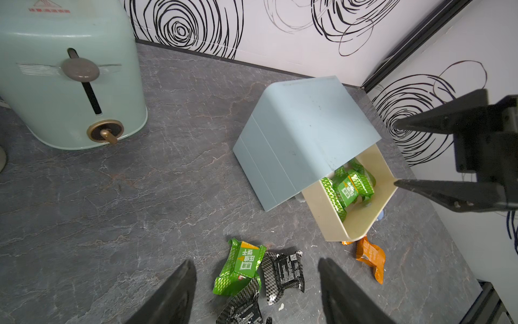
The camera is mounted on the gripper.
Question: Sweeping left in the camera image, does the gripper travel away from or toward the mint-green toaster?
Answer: Toward

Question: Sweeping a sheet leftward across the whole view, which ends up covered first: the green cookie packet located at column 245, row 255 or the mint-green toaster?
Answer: The green cookie packet

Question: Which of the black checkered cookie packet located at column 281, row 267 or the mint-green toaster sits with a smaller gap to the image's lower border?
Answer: The black checkered cookie packet

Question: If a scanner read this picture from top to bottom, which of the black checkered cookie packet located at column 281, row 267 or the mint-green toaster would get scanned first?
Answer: The mint-green toaster

